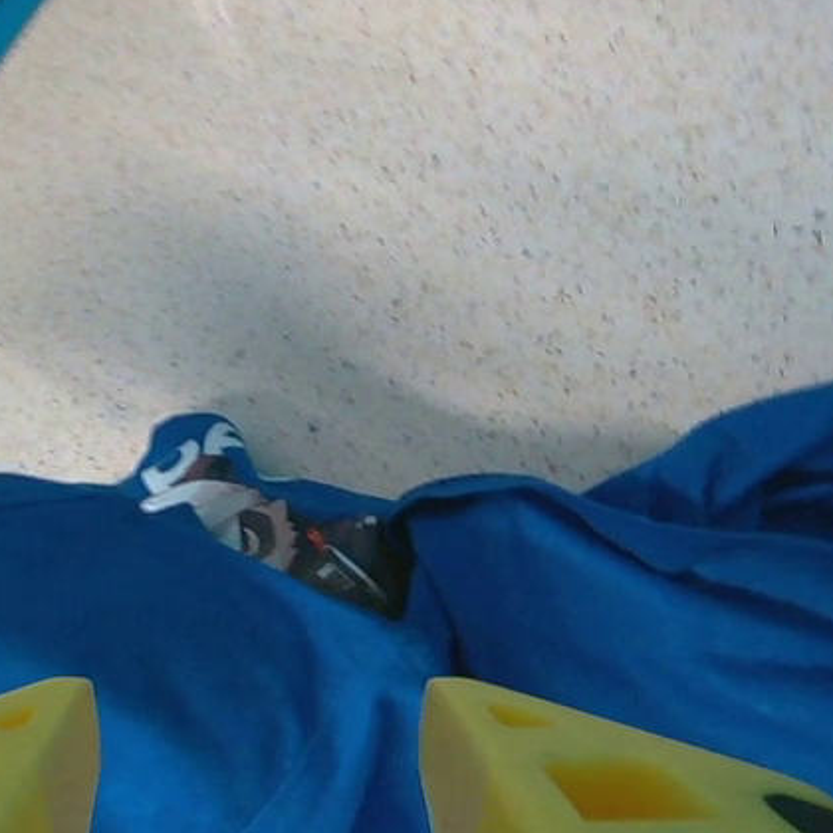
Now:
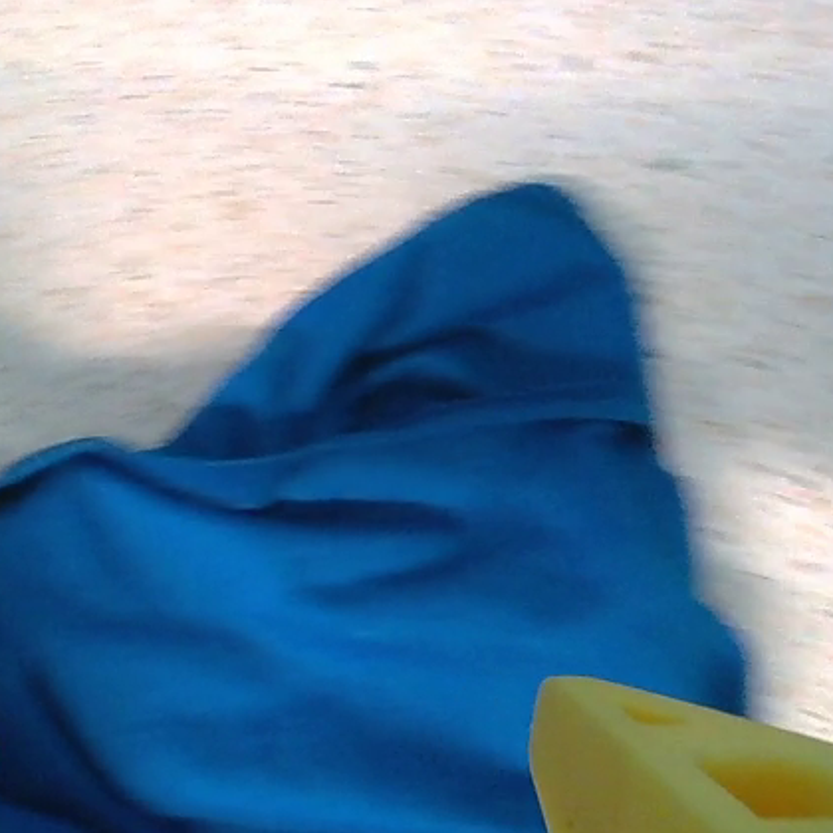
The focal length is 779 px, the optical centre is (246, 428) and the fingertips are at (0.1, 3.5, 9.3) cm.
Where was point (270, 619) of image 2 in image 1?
[667, 671]
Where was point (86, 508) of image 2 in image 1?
[517, 532]
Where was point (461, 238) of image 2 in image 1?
out of view
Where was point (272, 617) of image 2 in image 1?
[670, 670]
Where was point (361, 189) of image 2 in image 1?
[795, 324]
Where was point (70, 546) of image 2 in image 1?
[498, 558]
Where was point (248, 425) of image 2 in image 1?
[674, 500]
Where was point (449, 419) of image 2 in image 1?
out of view
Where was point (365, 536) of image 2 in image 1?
[767, 626]
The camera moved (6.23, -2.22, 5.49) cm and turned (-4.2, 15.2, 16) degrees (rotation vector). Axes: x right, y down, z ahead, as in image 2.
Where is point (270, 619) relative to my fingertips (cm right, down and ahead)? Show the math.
In image 1: (667, 671)
Lens distortion: small
With the camera's turn undone = (667, 671) rotated by (4.2, -15.2, -16) degrees = (462, 505)
Disparity in x = 462 - 270 = 192 px
Pixels from centre = 462 - 246 = 216 px
Depth = (focal length * move right - pixels from centre * move ahead) / disparity = (779 * 6.23 - 216 * 5.49) / 192 = (4853.17 - 1185.84) / 192 = 3667.33 / 192 = 19.1 cm
Right of the camera = (x - centre x) * depth / focal length = (270 - 246) * 19.1 / 779 = 0.6 cm
Down from the camera = (y - centre y) * depth / focal length = (619 - 428) * 19.1 / 779 = 4.7 cm
Offset = (right, down, depth) - fingertips = (0.6, 4.7, 19.1) - (0.1, 3.5, 9.3) = (0.5, 1.2, 9.8) cm
Would closing now pinch that exact spot? no
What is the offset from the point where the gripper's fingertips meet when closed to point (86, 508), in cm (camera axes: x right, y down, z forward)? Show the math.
In image 1: (517, 532)
Lens distortion: small
With the camera's turn undone = (517, 532) rotated by (4.2, -15.2, -16) degrees = (311, 424)
Disparity in x = 311 - 86 = 225 px
Pixels from centre = 311 - 246 = 65 px
Depth = (focal length * move right - pixels from centre * move ahead) / disparity = (779 * 6.23 - 65 * 5.49) / 225 = (4853.17 - 356.85) / 225 = 4496.32 / 225 = 20.0 cm
Right of the camera = (x - centre x) * depth / focal length = (86 - 246) * 20.0 / 779 = -4.1 cm
Down from the camera = (y - centre y) * depth / focal length = (508 - 428) * 20.0 / 779 = 2.1 cm
Offset = (right, down, depth) - fingertips = (-4.1, 2.1, 20.0) - (0.1, 3.5, 9.3) = (-4.2, -1.4, 10.7) cm
Would closing now pinch that exact spot? no
